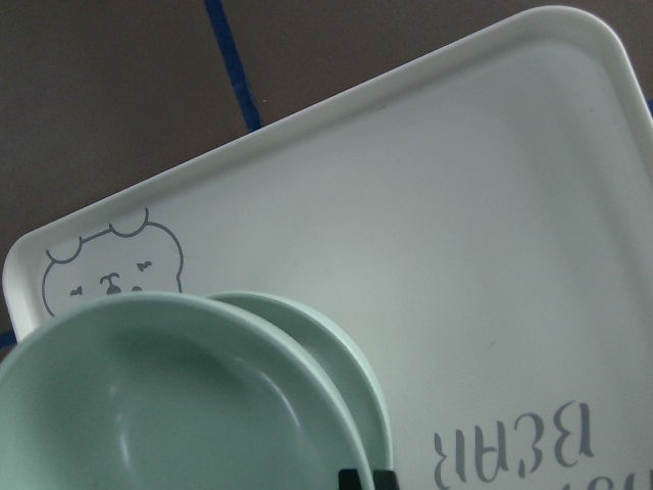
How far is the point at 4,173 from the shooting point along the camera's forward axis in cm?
32.6

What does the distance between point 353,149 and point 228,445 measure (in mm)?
156

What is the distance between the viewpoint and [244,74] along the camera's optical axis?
0.892ft

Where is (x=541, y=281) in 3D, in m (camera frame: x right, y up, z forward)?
(0.103, -0.018, 0.227)

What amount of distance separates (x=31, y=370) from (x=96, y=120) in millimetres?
179

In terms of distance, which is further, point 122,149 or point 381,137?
point 122,149

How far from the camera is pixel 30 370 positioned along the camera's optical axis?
181 millimetres

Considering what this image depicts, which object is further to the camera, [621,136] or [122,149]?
[122,149]

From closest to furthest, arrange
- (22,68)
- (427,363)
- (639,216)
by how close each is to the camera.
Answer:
(639,216)
(427,363)
(22,68)

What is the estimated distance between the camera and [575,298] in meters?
0.223

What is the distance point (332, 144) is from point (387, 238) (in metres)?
0.059

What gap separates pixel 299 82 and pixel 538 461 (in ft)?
0.760

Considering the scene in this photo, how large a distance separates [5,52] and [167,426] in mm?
290

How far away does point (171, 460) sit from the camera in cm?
19.2

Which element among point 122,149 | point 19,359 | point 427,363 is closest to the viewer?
point 19,359

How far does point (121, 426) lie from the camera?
7.58 inches

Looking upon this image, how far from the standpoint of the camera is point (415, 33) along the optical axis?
0.243 metres

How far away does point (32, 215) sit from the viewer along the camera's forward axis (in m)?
0.319

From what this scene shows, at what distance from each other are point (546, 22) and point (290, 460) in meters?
0.227

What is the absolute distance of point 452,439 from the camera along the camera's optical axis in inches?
9.51

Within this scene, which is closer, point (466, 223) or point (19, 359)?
point (19, 359)

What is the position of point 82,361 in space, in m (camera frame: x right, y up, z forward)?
(-0.096, -0.046, 0.185)

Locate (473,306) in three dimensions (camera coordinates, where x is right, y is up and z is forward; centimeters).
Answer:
(7.3, -3.2, 23.7)
